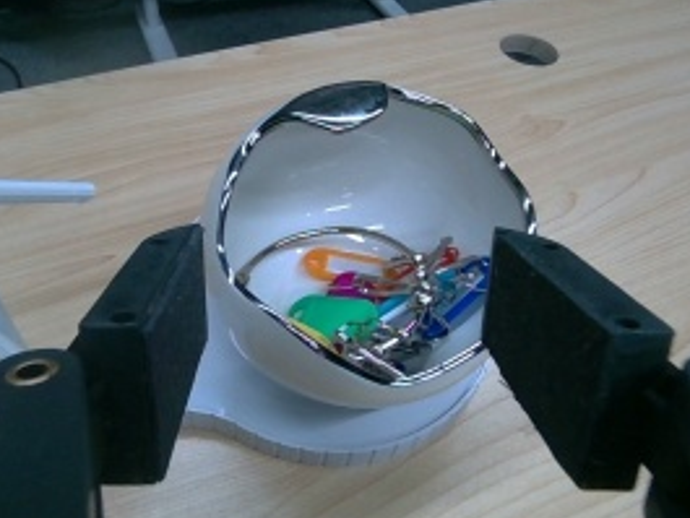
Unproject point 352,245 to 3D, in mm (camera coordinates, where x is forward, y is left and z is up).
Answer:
(287, -3, 7)

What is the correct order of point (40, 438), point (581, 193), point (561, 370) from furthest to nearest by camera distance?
point (581, 193)
point (561, 370)
point (40, 438)

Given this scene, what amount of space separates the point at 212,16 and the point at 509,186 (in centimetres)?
165.4

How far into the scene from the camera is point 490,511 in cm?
24.6

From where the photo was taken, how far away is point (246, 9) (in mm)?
1711

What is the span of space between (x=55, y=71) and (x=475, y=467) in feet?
5.019

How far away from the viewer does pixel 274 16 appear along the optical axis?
170.2 centimetres

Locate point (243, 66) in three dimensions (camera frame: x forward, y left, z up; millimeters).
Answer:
(426, 79, 149)

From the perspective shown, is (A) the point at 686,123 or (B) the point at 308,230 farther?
(A) the point at 686,123

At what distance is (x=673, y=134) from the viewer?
43.2cm

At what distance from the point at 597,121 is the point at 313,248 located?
0.268 m

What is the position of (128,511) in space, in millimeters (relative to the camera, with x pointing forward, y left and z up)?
(225, 88, -102)

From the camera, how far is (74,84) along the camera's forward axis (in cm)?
38.9

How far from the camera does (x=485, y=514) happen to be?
0.246 metres

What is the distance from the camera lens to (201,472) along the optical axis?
0.783 ft

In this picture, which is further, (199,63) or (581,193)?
(199,63)

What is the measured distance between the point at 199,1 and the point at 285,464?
1.770 metres

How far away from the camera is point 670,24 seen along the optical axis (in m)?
0.542

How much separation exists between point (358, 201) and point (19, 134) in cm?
23.7

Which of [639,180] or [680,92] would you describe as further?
[680,92]

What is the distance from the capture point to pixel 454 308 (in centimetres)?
24.7

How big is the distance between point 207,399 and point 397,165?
139 mm

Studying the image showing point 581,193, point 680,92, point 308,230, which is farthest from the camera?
point 680,92
